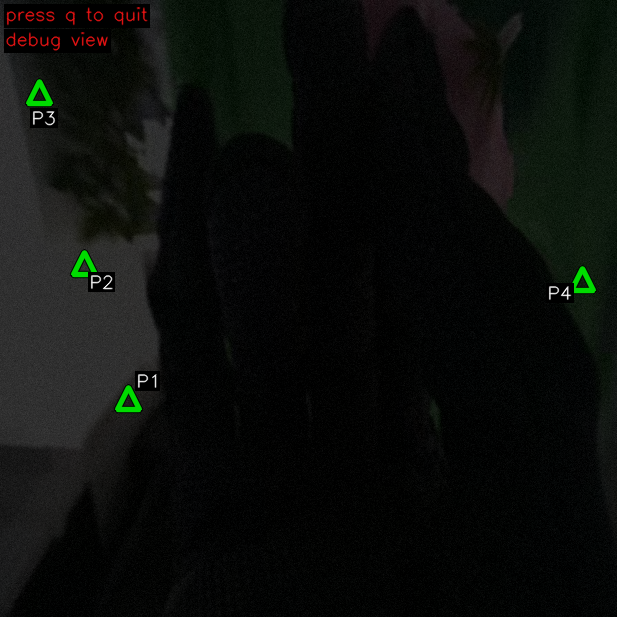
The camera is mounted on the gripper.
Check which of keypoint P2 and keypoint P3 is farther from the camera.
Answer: Keypoint P2
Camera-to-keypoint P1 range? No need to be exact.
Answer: 9 feet
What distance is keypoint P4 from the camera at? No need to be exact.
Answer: 3 feet
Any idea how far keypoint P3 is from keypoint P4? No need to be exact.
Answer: 8 feet
